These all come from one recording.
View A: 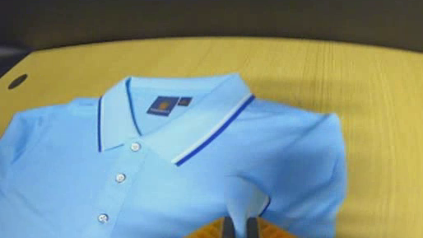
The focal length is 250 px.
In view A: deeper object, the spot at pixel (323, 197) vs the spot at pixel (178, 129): the spot at pixel (178, 129)
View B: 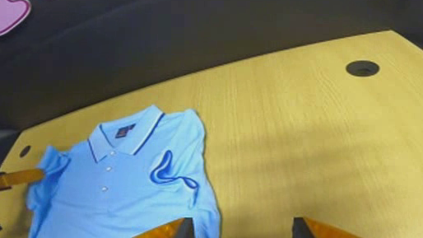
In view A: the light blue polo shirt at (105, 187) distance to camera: 8.5 inches
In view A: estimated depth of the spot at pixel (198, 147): 8.8 inches
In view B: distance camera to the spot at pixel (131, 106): 21.7 inches
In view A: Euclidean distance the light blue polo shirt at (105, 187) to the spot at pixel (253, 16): 11.7 inches
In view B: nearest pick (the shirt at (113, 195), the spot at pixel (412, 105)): the spot at pixel (412, 105)
